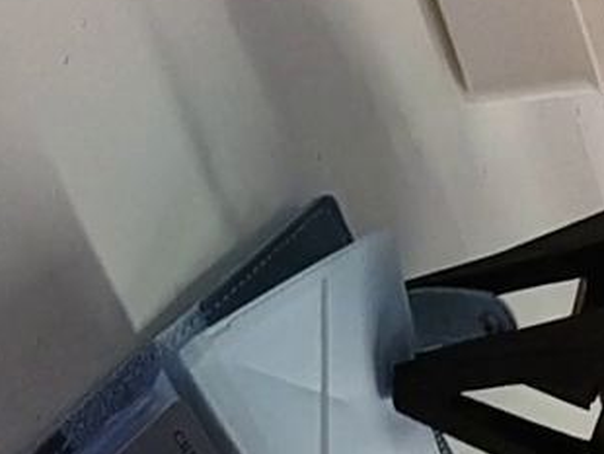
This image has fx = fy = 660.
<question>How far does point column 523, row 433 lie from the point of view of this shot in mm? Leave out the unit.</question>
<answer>170</answer>
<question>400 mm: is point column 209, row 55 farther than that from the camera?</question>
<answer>No</answer>
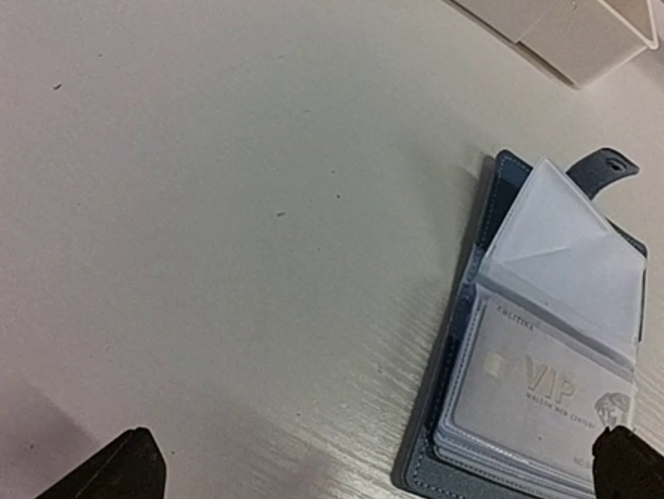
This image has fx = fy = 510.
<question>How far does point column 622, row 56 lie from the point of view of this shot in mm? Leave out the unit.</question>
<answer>257</answer>
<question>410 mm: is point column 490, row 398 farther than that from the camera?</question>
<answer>No</answer>
